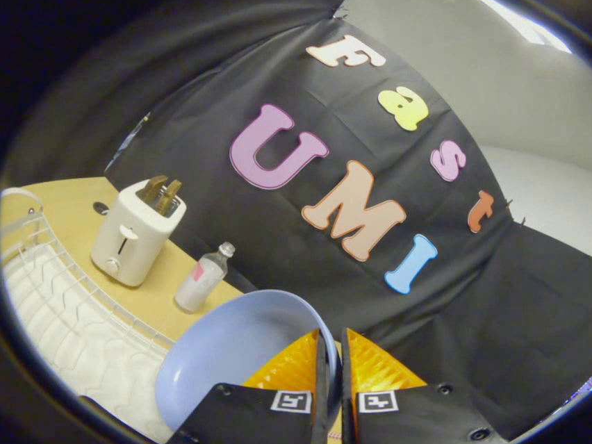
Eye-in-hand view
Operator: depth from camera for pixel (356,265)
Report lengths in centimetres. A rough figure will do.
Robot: 87 centimetres or so.
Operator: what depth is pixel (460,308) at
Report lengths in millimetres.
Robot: Looks like 910 millimetres.
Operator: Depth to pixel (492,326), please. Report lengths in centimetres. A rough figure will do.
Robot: Around 70 centimetres.
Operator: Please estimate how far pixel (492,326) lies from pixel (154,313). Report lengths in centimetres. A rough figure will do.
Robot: About 137 centimetres, straight-line.
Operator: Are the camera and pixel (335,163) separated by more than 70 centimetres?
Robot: Yes.
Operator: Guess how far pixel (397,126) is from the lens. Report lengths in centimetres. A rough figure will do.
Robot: Somewhere near 87 centimetres.
